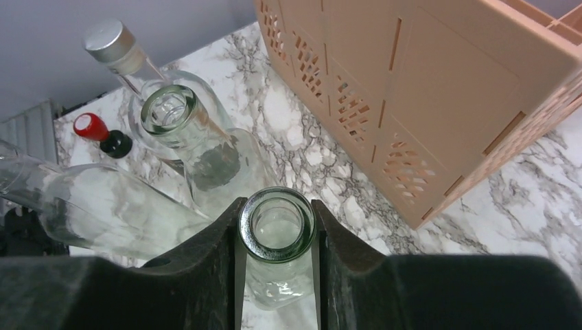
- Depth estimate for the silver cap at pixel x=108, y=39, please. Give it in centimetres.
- ~21 cm
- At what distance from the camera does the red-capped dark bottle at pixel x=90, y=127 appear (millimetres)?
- ~396 mm
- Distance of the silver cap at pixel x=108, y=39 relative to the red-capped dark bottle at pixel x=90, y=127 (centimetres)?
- ~24 cm
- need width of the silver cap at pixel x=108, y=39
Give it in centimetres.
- ~3 cm
